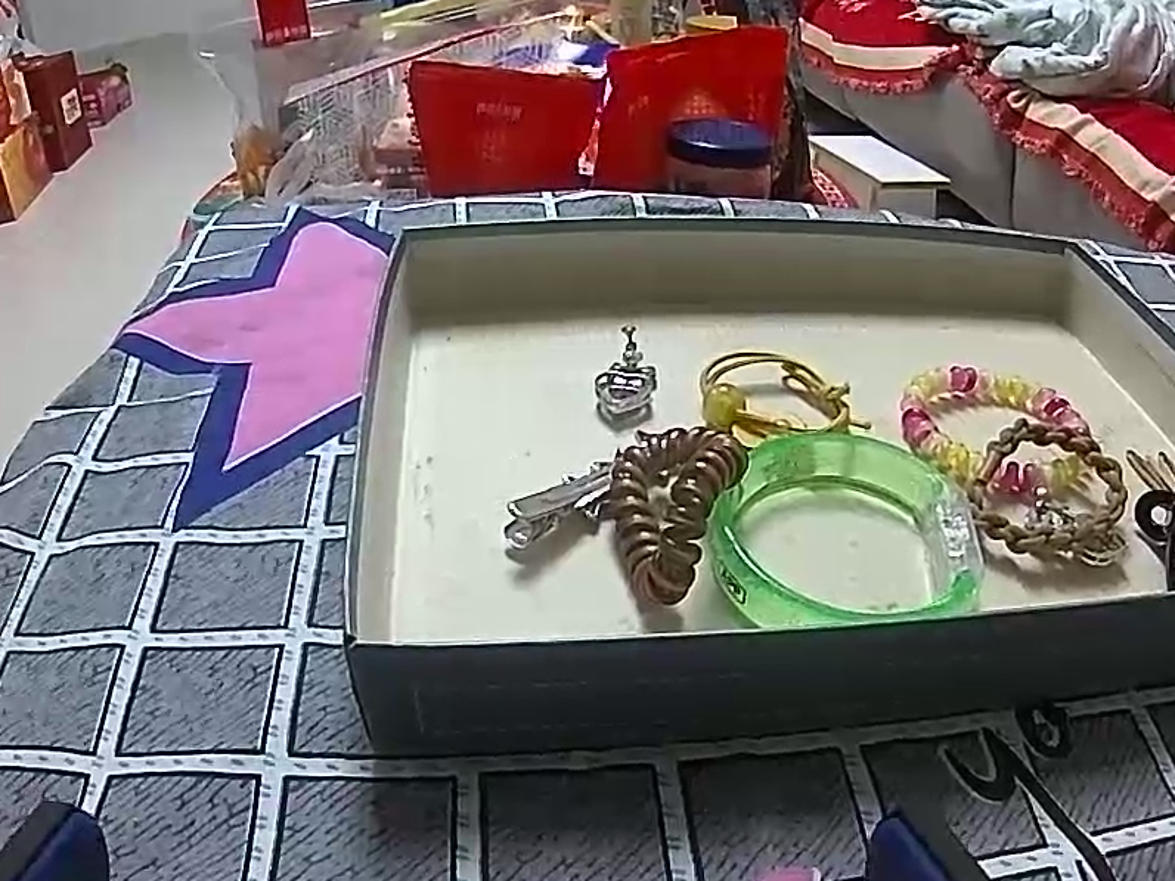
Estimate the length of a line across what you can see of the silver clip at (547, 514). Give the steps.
Real size ≈ 3.1 cm
Edges: (503, 534), (607, 488)
Size in pixels = √((607 - 503)² + (534 - 488)²) = 114 px
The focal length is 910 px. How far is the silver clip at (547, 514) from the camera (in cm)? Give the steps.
Distance = focal length × real size / size in pixels = 910 × 3.1 / 114 = 24.7 cm
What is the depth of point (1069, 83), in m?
1.111
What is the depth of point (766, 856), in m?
0.171
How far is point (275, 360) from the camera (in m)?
0.327
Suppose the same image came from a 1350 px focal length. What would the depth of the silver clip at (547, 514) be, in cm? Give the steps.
Distance = focal length × real size / size in pixels = 1350 × 3.1 / 114 = 36.7 cm
